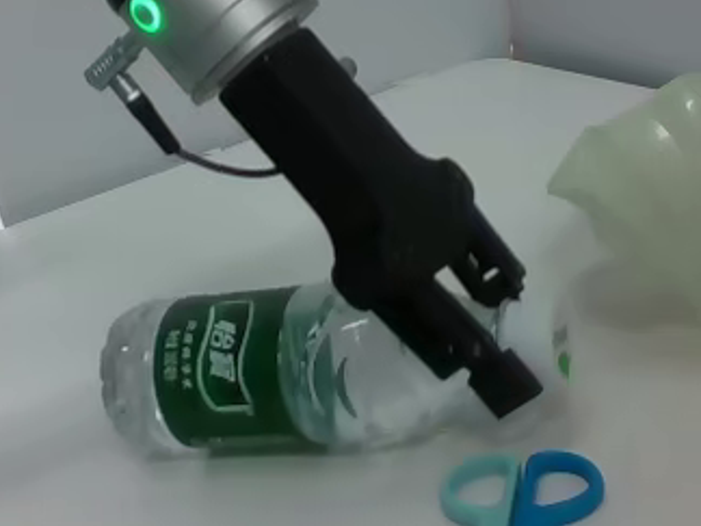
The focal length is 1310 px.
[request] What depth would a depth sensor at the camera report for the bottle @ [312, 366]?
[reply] ~476 mm.
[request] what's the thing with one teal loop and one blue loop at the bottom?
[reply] It looks like the handles of a pair of scissors.
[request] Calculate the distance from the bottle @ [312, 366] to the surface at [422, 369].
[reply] ~40 mm.
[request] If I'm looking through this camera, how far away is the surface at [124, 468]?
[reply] ~530 mm.
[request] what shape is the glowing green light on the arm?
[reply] a ring
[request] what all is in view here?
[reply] A black robot gripper on a silver arm, a clear plastic bottle lying down, a pair of scissors and a pale green object, on a white table.
